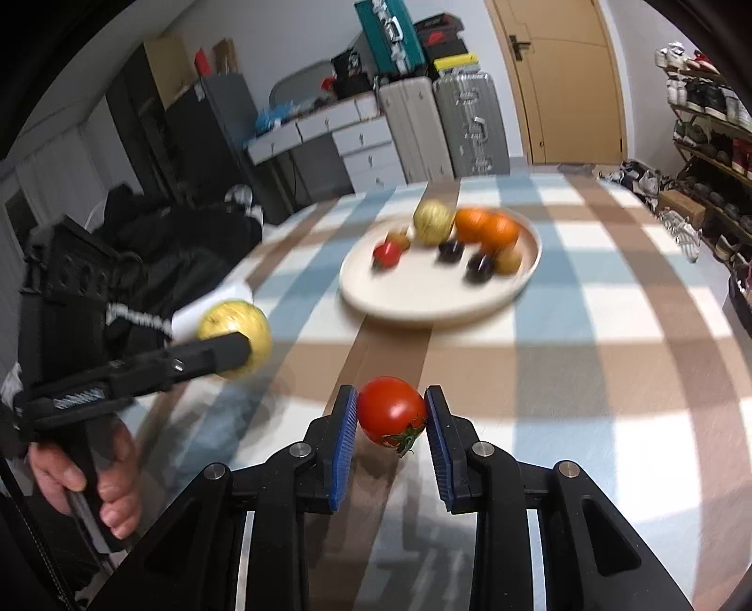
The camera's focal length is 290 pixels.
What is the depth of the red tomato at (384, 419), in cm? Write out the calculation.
Actual size ≈ 3.0 cm
Opposite edges: (371, 440), (409, 383)
Apparent size = √((409 − 371)² + (440 − 383)²) = 69 px
Distance from the camera = focal length × actual size / apparent size = 290 × 3.0 / 69 = 12.6 cm
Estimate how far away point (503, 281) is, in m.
0.264
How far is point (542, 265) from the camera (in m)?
0.269
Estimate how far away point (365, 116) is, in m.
1.519
